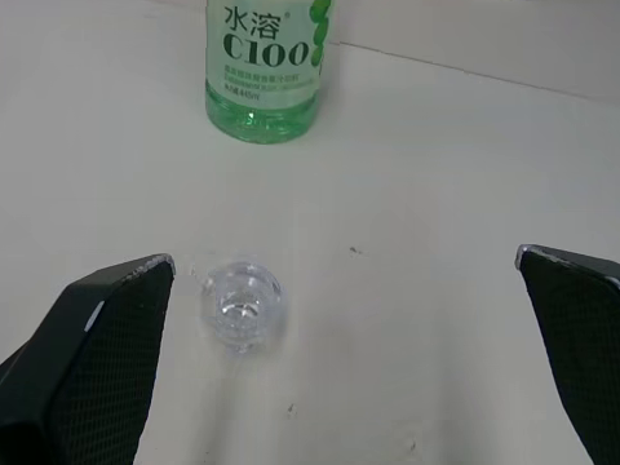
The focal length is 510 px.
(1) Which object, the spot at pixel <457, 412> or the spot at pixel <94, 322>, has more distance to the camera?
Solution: the spot at pixel <457, 412>
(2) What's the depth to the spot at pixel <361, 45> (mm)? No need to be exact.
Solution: ~350 mm
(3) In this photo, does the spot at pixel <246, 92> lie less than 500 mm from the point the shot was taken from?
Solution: yes
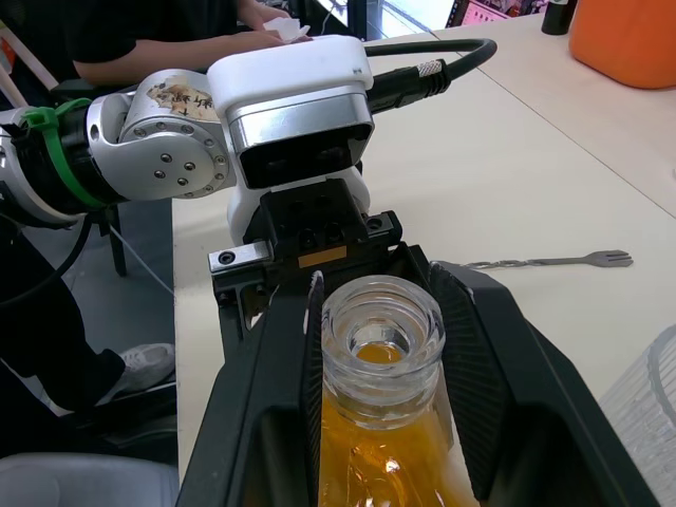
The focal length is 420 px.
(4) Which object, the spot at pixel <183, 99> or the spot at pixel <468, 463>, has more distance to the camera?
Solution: the spot at pixel <183, 99>
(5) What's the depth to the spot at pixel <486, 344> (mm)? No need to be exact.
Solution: ~65 mm
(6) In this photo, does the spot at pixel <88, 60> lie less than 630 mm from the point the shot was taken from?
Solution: no
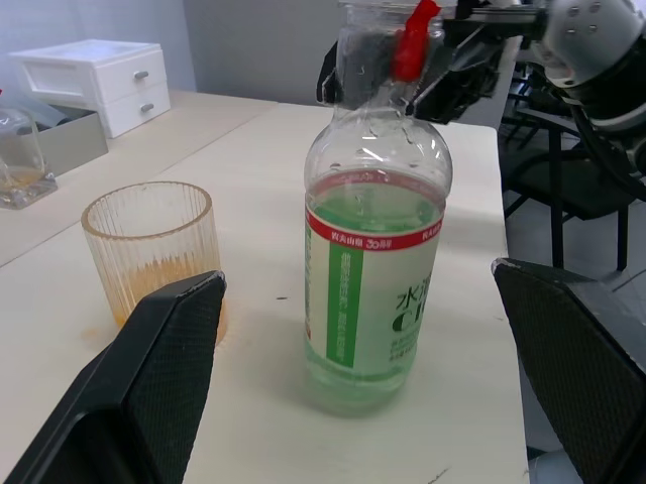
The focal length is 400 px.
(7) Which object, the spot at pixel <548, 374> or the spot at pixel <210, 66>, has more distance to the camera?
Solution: the spot at pixel <210, 66>
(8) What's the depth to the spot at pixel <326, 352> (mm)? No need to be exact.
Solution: ~212 mm
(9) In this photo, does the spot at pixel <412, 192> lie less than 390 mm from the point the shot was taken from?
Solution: yes
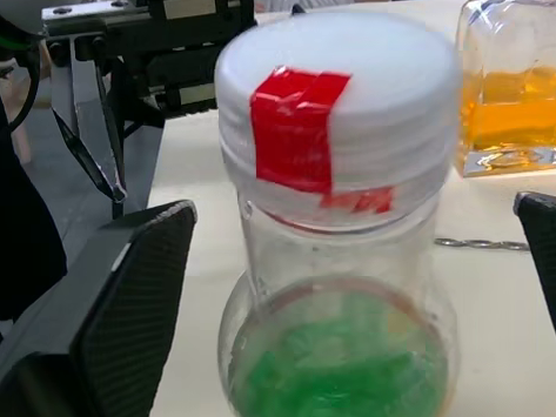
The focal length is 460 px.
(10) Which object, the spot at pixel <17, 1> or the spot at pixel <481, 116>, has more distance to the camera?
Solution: the spot at pixel <481, 116>
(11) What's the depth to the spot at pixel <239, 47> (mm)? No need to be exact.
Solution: ~80 mm
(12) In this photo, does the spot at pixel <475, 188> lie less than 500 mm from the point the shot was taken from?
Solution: yes
